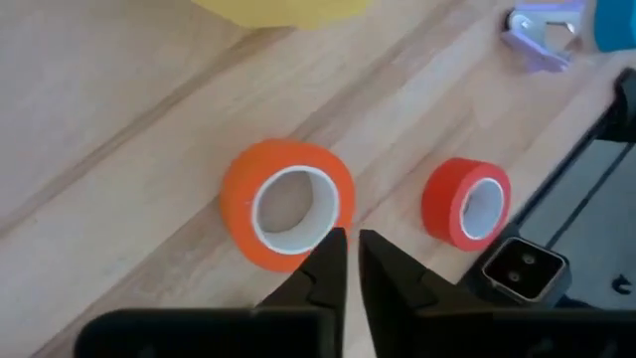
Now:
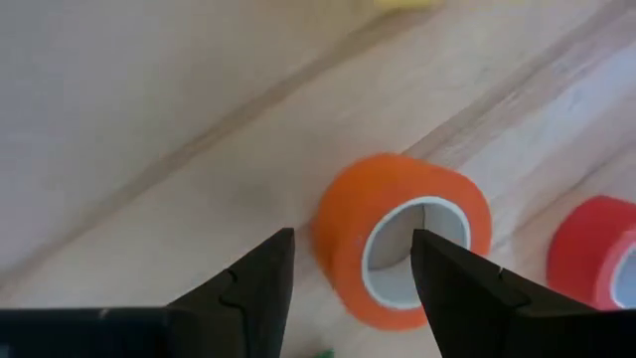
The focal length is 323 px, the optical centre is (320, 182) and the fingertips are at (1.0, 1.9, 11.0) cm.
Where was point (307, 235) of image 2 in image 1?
[217, 210]
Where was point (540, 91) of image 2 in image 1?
[387, 83]
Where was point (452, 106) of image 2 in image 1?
[319, 99]
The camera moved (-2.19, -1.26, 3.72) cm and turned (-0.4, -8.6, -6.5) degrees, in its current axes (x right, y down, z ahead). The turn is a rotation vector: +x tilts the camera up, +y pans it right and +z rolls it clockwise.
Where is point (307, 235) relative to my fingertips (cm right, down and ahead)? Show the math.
Match in image 1: (217, 210)
Lens distortion: small
Corrected for the turn = (217, 210) rotated by (0.4, 8.6, 6.5) degrees = (266, 198)
Parallax in x = 266 - 307 = -41 px
Pixels from centre = 266 - 320 = -54 px
Depth = (focal length · move right - pixels from centre · move ahead) / parallax = (323 · (-2.19) - (-54) · 3.72) / (-41) = (-707.37 - (-200.88)) / (-41) = -506.49 / (-41) = 12.4 cm
Right of the camera = (x - centre x) · depth / focal length = (307 - 320) · 12.4 / 323 = -0.5 cm
Down from the camera = (y - centre y) · depth / focal length = (235 - 182) · 12.4 / 323 = 2.0 cm
From the fingertips = (right, down, depth) - fingertips = (-0.5, 2.0, 12.4) - (1.0, 1.9, 11.0) = (-1.5, 0.1, 1.4) cm
Would the fingertips close on that exact spot? maybe
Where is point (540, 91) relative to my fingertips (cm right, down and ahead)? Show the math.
Match in image 1: (387, 83)
Lens distortion: small
Corrected for the turn = (387, 83) rotated by (0.4, 8.6, 6.5) degrees = (451, 87)
Parallax in x = 451 - 540 = -89 px
Pixels from centre = 451 - 320 = 131 px
Depth = (focal length · move right - pixels from centre · move ahead) / parallax = (323 · (-2.19) - 131 · 3.72) / (-89) = (-707.37 - 487.32) / (-89) = -1194.69 / (-89) = 13.4 cm
Right of the camera = (x - centre x) · depth / focal length = (540 - 320) · 13.4 / 323 = 9.1 cm
Down from the camera = (y - centre y) · depth / focal length = (91 - 182) · 13.4 / 323 = -3.8 cm
From the fingertips = (right, down, depth) - fingertips = (9.1, -3.8, 13.4) - (1.0, 1.9, 11.0) = (8.1, -5.7, 2.4) cm
Would the fingertips close on that exact spot? no
